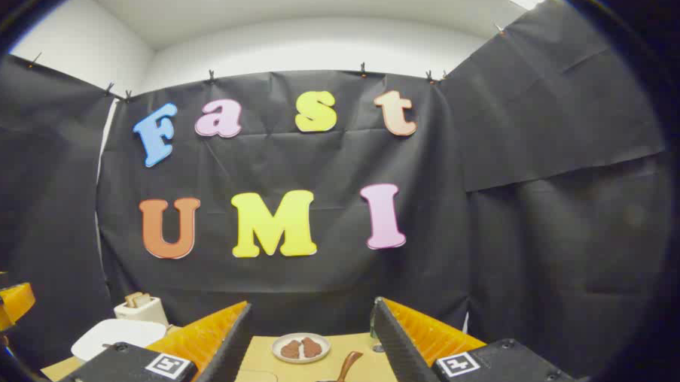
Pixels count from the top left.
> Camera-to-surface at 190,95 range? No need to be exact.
103 centimeters
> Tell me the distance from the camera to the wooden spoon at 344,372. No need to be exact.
39 centimeters
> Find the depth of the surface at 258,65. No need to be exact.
128 centimeters
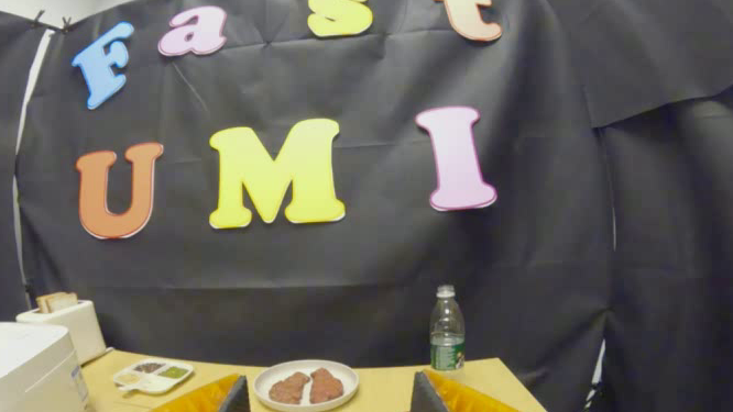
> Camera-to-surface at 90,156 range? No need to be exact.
84 centimeters
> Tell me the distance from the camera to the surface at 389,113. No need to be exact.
90 centimeters
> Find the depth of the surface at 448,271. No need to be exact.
83 centimeters
